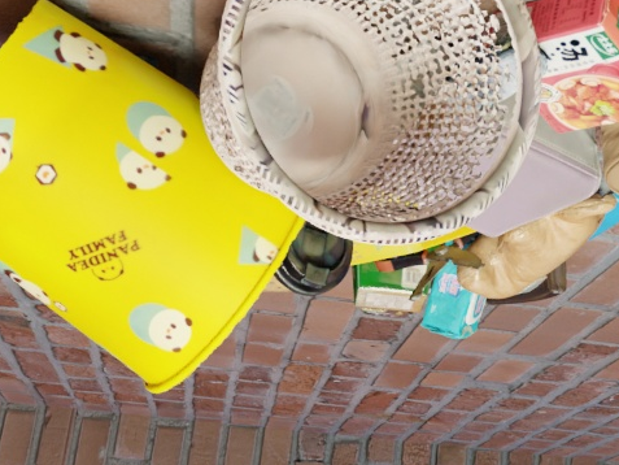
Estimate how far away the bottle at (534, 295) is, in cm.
142.8
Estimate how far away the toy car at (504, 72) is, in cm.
88.5
